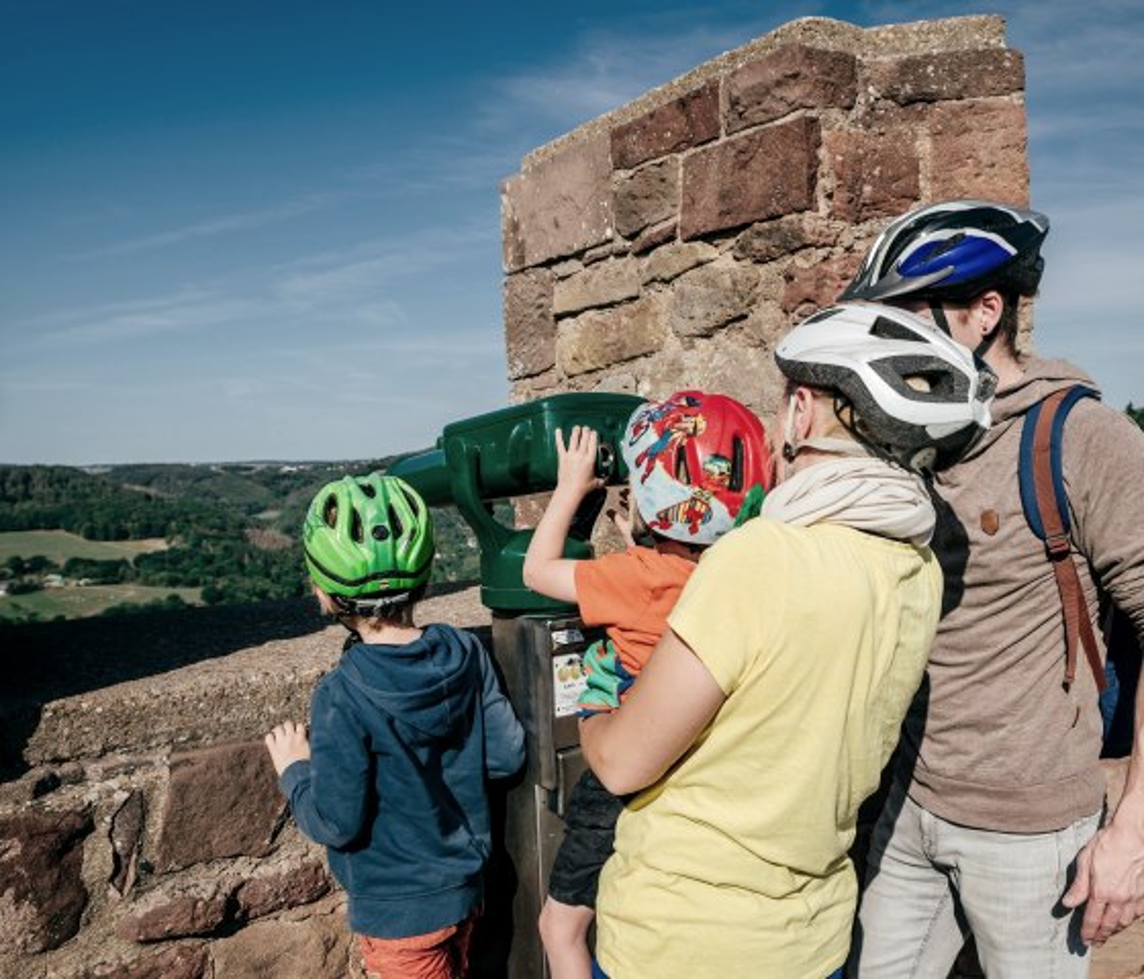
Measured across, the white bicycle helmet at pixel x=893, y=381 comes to 0.17 m.
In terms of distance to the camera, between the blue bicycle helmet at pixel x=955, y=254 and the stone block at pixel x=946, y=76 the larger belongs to the stone block.
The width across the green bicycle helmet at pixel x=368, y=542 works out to 0.19 m.
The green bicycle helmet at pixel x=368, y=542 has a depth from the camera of 2.11 m.
